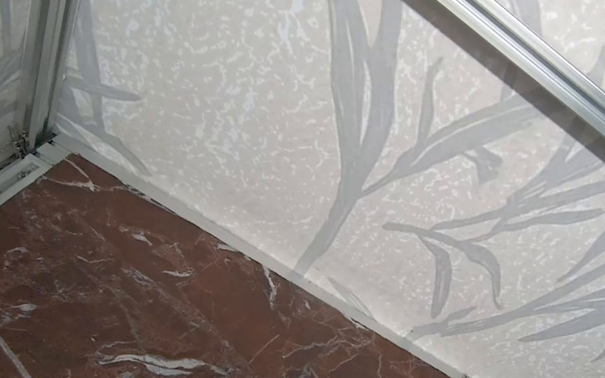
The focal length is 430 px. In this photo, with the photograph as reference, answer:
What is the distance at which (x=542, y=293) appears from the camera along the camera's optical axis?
22.77 inches

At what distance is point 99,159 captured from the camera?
59.0 centimetres

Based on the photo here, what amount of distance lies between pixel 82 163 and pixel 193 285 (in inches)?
8.01

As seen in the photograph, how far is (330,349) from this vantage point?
545 millimetres

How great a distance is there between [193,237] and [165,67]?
0.642 ft

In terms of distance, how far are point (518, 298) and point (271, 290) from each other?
0.351 meters

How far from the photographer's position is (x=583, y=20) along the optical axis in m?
0.422

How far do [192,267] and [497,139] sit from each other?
1.275 feet

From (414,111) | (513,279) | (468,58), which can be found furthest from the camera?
(513,279)

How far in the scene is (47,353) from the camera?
386mm

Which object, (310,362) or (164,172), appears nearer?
(310,362)

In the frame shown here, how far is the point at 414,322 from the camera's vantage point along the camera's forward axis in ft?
2.115

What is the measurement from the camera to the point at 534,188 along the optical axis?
0.512 meters

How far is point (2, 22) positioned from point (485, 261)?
2.016 feet

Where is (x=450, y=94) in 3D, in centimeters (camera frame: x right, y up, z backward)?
(16.6, 9.6, -48.2)

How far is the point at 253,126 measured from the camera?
547 mm

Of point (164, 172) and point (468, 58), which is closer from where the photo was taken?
point (468, 58)

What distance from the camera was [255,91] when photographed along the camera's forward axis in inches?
20.68

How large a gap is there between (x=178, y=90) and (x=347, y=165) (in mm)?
223

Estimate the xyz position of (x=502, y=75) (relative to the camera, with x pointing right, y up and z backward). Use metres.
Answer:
(0.216, 0.112, -0.462)

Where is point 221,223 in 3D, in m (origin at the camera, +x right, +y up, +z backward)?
(-0.113, -0.049, -0.624)

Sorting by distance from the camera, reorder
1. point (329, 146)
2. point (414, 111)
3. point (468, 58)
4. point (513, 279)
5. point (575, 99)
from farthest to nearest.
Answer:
1. point (513, 279)
2. point (329, 146)
3. point (414, 111)
4. point (468, 58)
5. point (575, 99)

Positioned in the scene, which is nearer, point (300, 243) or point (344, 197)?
point (344, 197)
